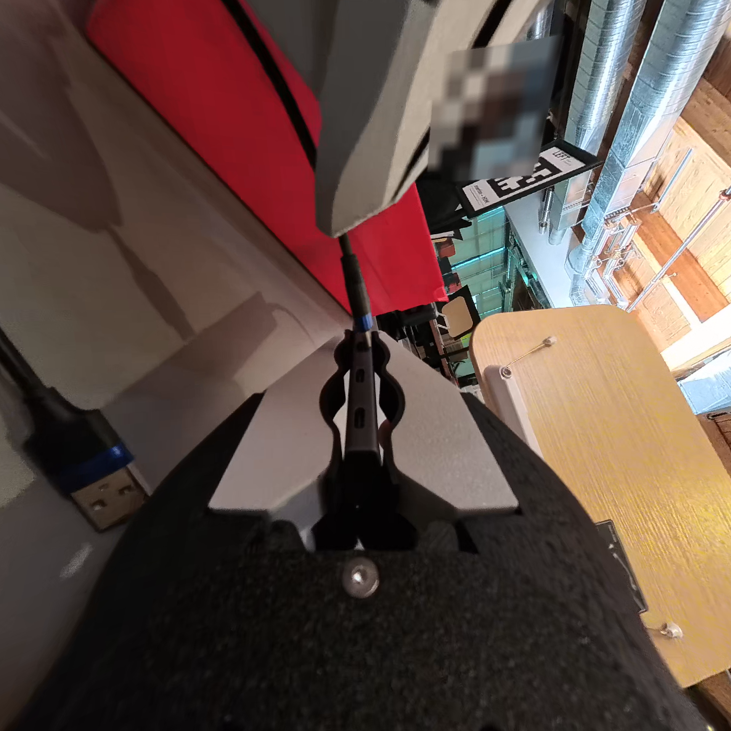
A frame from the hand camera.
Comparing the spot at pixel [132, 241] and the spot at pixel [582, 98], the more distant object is the spot at pixel [582, 98].
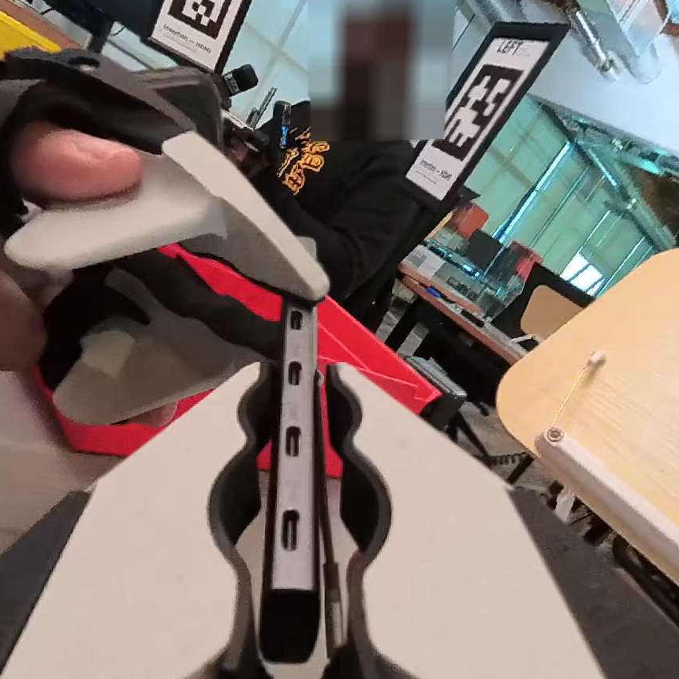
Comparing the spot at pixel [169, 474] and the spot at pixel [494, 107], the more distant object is the spot at pixel [494, 107].
